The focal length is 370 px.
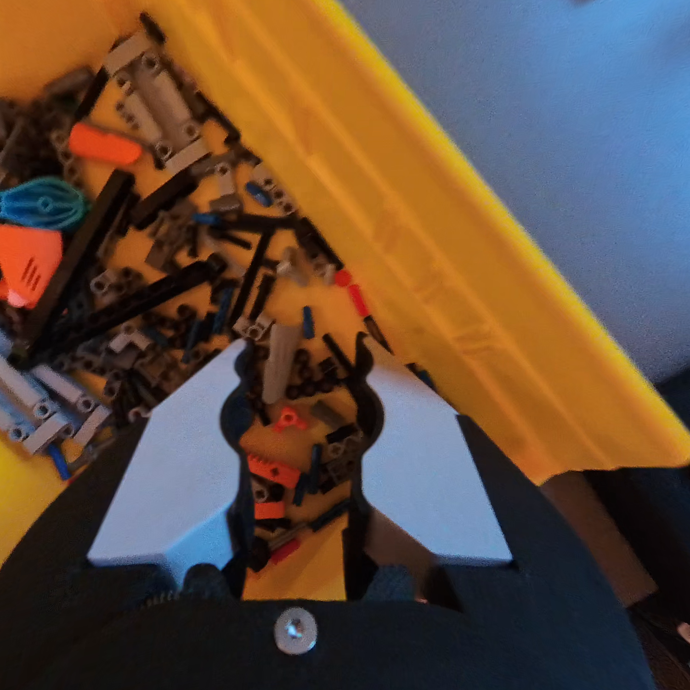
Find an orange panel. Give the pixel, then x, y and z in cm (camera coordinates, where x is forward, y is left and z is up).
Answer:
(28, 261), at (15.9, 14.7, 3.8)

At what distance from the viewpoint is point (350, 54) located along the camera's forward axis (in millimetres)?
92

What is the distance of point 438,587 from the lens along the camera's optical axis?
61mm

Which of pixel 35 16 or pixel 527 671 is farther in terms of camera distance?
pixel 35 16

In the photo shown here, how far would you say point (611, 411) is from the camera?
0.095 meters

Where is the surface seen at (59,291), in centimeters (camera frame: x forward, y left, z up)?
(16.1, 13.3, 2.5)

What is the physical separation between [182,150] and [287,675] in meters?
0.212

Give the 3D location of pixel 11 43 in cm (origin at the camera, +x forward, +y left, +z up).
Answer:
(16.3, 15.1, 13.5)

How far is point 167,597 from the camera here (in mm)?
60

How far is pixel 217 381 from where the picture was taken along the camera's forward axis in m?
0.103

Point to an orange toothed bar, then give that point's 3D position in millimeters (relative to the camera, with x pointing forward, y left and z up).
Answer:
[272, 469], at (173, 36, -61)

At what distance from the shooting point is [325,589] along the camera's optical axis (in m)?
0.130

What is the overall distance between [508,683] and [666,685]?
35.1 centimetres

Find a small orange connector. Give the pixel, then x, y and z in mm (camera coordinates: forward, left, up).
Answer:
(287,419), at (176, 29, -37)

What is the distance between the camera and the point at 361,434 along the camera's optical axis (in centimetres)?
17.6

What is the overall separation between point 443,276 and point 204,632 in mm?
105

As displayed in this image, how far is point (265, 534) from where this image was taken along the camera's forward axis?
177 millimetres

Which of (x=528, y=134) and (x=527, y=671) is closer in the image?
(x=527, y=671)

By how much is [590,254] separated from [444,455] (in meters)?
0.160

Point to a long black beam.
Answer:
(81, 257)

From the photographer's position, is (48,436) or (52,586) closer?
(52,586)
